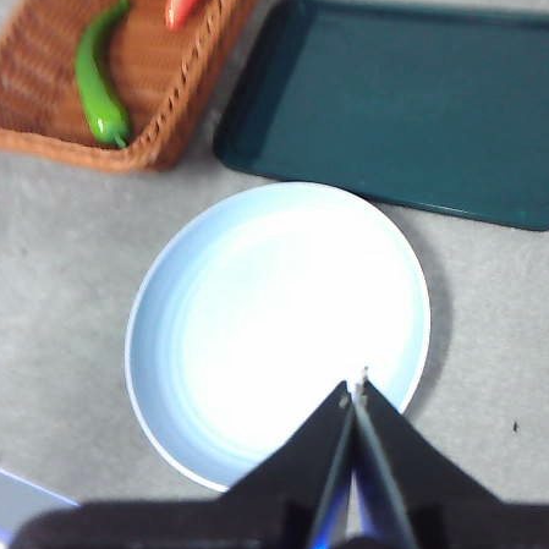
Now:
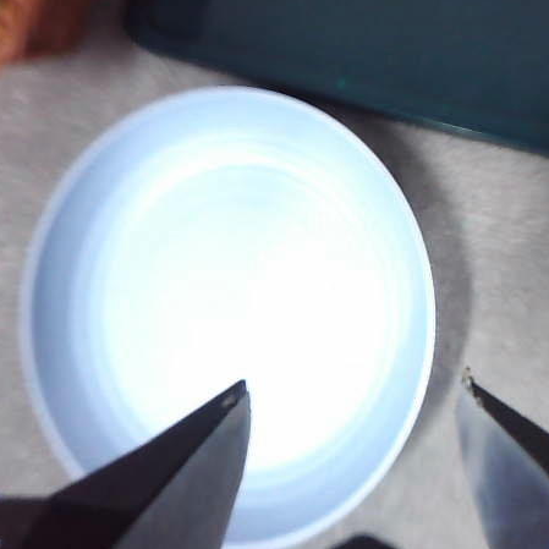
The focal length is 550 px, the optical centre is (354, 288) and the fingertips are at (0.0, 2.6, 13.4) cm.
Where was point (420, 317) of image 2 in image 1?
[419, 320]
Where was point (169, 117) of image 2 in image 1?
[249, 202]
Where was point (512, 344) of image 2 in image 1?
[481, 341]
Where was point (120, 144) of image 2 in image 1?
[215, 216]
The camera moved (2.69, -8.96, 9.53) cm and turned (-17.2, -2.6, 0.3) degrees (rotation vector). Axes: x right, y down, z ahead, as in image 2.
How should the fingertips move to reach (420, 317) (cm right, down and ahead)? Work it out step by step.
In image 1: (419, 320)
Lens distortion: small
Without the rotation = (419, 320) rotated by (17.2, 2.6, -0.3) degrees = (447, 151)
Shift in y = 151 - 317 = -166 px
Pixels from centre = 151 - 288 = -137 px
Depth = (focal length * move down - pixels from centre * move ahead) / shift = (550 * (-8.96) - (-137) * 9.53) / (-166) = (-4928 - (-1305.61)) / (-166) = -3622.39 / (-166) = 21.8 cm
Right of the camera = (x - centre x) * depth / focal length = (420 - 354) * 21.8 / 550 = 2.6 cm
Down from the camera = (y - centre y) * depth / focal length = (317 - 288) * 21.8 / 550 = 1.1 cm
From the fingertips = (right, down, depth) - fingertips = (2.6, 1.1, 21.8) - (0.0, 2.6, 13.4) = (2.6, -1.5, 8.4) cm
Between the fingers? no
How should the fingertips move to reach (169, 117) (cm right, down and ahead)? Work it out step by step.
In image 1: (249, 202)
Lens distortion: small
Without the rotation = (249, 202) rotated by (17.2, 2.6, -0.3) degrees = (265, 21)
Shift in x = 265 - 169 = 96 px
Pixels from centre = 265 - 354 = -89 px
Depth = (focal length * move right - pixels from centre * move ahead) / shift = (550 * 2.69 - (-89) * 9.53) / 96 = (1479.5 - (-848.17)) / 96 = 2327.67 / 96 = 24.2 cm
Right of the camera = (x - centre x) * depth / focal length = (169 - 354) * 24.2 / 550 = -8.1 cm
Down from the camera = (y - centre y) * depth / focal length = (117 - 288) * 24.2 / 550 = -7.5 cm
From the fingertips = (right, down, depth) - fingertips = (-8.1, -7.5, 24.2) - (0.0, 2.6, 13.4) = (-8.1, -10.1, 10.8) cm
Between the fingers? no
